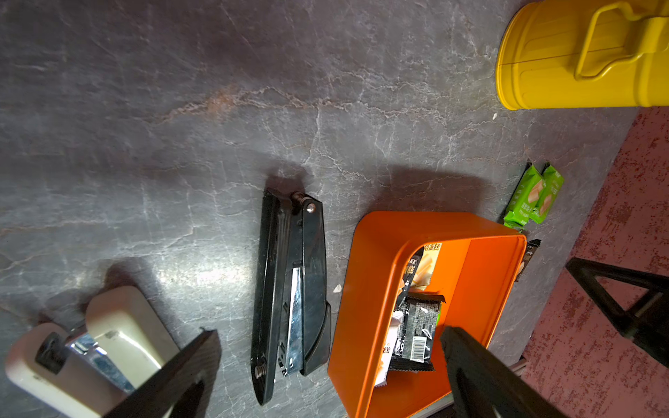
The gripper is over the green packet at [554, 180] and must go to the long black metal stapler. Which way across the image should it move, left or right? left
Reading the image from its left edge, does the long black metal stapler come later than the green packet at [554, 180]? no
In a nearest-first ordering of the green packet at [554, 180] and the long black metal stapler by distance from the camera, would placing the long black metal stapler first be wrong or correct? correct
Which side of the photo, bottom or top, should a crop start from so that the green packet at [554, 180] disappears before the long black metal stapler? top
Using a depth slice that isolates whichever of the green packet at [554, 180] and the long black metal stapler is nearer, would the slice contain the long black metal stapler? yes
